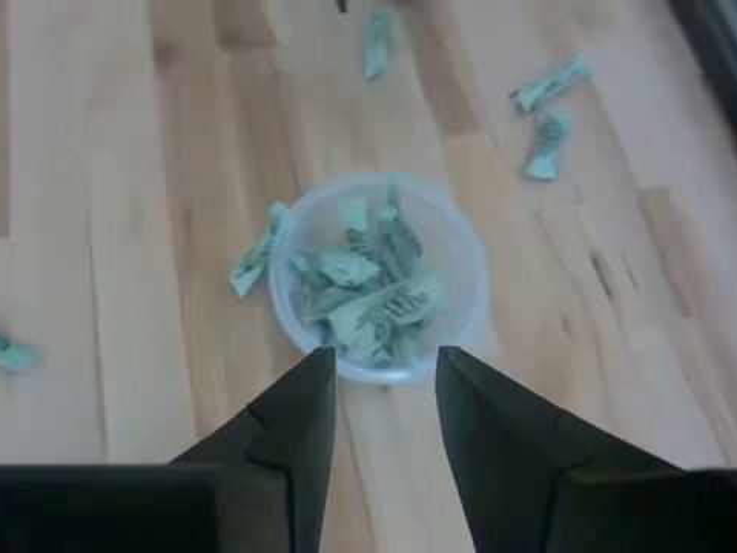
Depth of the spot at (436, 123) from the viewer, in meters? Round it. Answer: around 0.34 m
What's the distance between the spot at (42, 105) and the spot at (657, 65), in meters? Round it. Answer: around 0.43 m
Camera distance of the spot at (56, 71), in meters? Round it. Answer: around 0.30 m
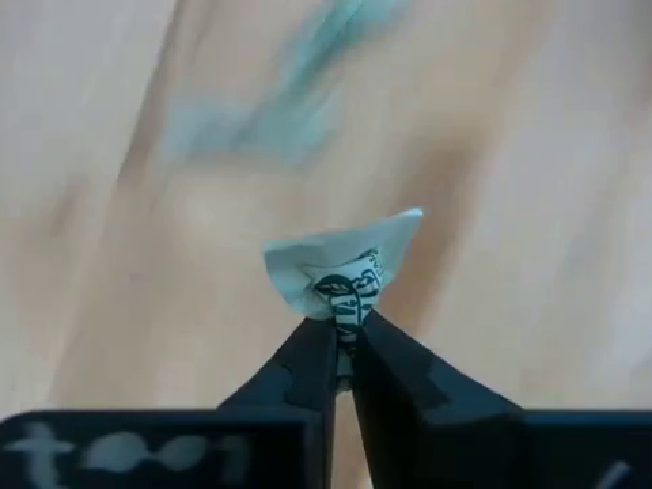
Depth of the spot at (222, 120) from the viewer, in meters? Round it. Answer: around 0.16 m
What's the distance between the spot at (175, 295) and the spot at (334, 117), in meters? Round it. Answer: around 0.09 m
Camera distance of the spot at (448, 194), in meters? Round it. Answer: around 0.17 m
